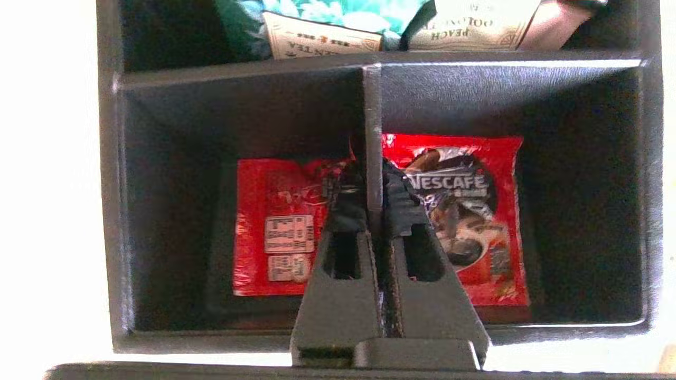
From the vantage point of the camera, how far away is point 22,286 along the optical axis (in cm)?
27.4
